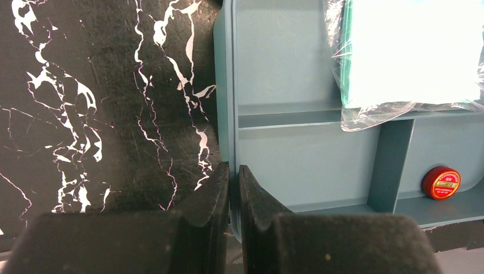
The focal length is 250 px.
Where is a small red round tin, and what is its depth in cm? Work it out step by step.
Location: (440, 182)
Endpoints: (432, 199), (448, 167)
Apparent span = sqrt((448 - 432)**2 + (199 - 167)**2) = 36 px
Real span ~ 2.6 cm
Depth = focal length * real span / apparent span = 250 * 2.6 / 36 = 18.1 cm
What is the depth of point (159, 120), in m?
0.24
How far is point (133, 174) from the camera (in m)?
0.26
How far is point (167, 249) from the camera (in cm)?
3.1
